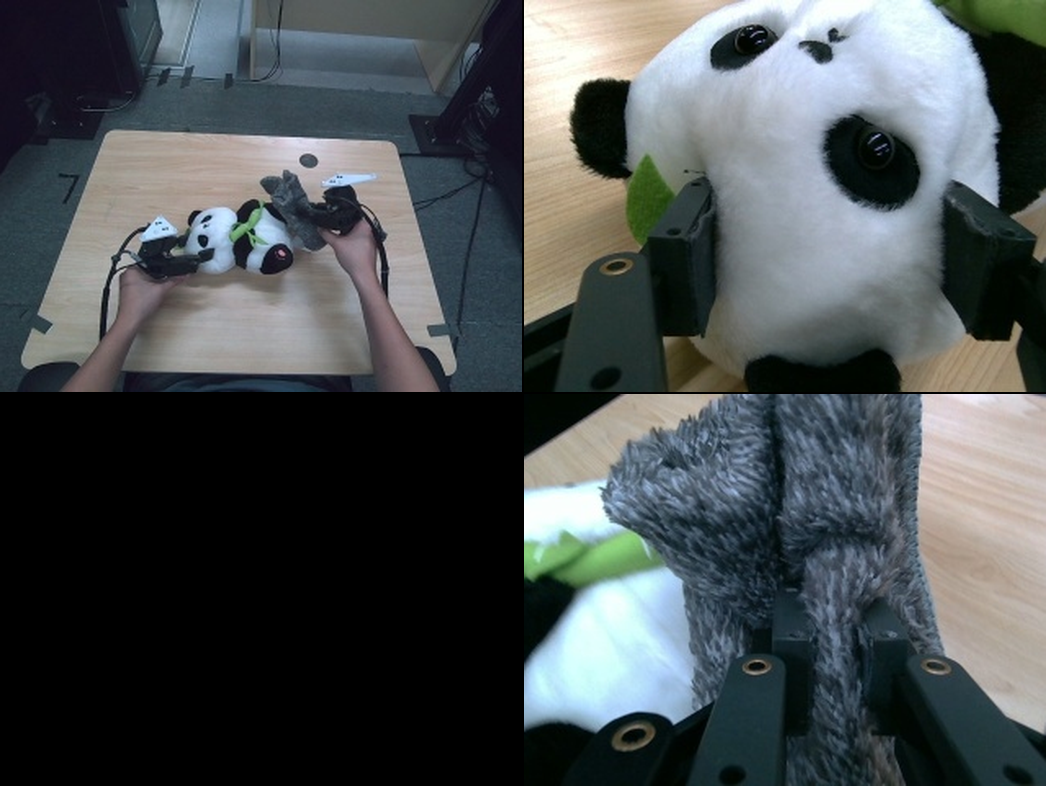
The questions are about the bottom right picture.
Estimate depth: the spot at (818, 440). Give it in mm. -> about 87 mm
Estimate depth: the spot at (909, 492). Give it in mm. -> about 116 mm
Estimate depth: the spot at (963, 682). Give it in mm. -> about 66 mm
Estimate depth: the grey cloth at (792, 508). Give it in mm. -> about 89 mm
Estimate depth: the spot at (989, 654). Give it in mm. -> about 191 mm
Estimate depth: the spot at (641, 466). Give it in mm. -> about 97 mm
